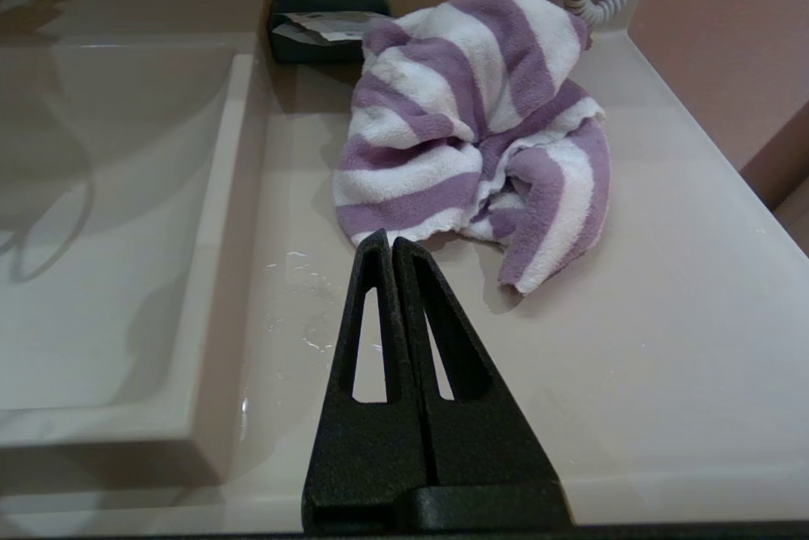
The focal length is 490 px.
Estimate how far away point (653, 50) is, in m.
0.494
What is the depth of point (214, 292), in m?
0.241
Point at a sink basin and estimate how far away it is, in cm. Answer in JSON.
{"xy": [71, 152], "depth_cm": 41.6}
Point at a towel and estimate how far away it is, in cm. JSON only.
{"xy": [476, 153], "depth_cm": 31.2}
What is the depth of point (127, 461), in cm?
20.7
